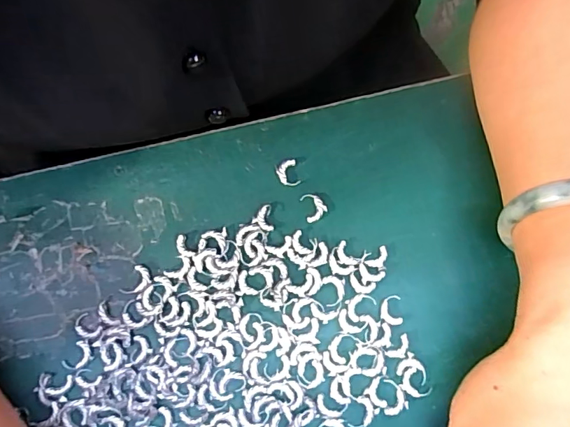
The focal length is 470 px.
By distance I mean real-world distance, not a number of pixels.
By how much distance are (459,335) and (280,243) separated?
103 mm

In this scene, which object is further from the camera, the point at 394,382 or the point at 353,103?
the point at 353,103

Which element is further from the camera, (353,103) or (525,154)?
(353,103)

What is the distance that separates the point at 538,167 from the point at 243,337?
0.523ft

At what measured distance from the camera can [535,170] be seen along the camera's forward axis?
0.198 m

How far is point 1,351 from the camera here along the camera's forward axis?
0.248 m

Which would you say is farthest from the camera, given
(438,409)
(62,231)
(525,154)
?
(62,231)

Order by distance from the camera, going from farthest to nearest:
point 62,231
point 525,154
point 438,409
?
point 62,231
point 438,409
point 525,154

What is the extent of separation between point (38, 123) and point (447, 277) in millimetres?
205

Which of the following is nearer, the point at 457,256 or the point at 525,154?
the point at 525,154

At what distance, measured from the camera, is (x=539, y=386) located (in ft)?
0.547

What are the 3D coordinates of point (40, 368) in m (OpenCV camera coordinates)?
(-0.121, 0.078, 0.244)

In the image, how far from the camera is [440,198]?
24.9 cm

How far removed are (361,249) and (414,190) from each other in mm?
44

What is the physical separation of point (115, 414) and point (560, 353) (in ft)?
0.659

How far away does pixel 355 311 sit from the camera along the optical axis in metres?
0.239

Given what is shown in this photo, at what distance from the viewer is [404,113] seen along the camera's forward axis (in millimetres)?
259

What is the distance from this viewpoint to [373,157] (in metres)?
0.256

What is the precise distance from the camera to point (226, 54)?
0.650 feet

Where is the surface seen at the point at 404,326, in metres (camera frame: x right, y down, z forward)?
(0.062, 0.057, 0.237)

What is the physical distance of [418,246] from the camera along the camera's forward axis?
0.245 m

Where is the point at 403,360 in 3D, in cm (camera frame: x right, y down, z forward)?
(6.0, 7.4, 23.4)

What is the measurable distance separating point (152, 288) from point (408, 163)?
0.152 meters
